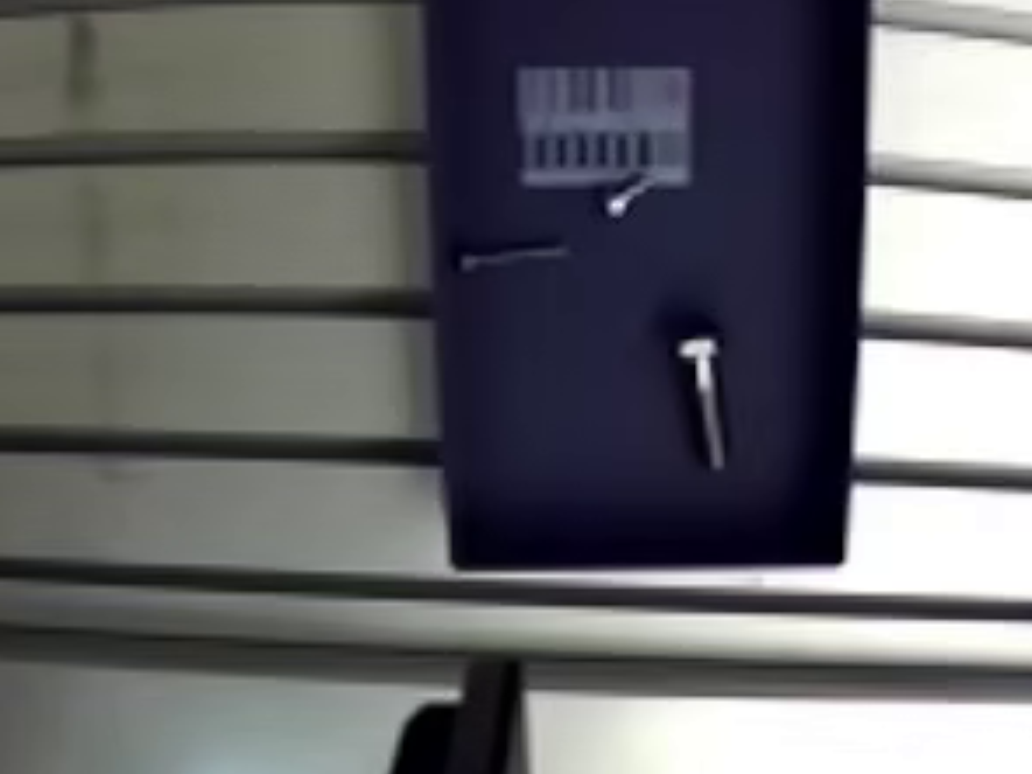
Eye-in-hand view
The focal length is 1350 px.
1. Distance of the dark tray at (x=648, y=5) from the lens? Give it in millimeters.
374 mm
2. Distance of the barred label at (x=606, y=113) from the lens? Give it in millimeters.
387 mm
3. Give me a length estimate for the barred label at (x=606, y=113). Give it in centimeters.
5.0 cm
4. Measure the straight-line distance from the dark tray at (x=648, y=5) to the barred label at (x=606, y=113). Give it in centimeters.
3.5 cm
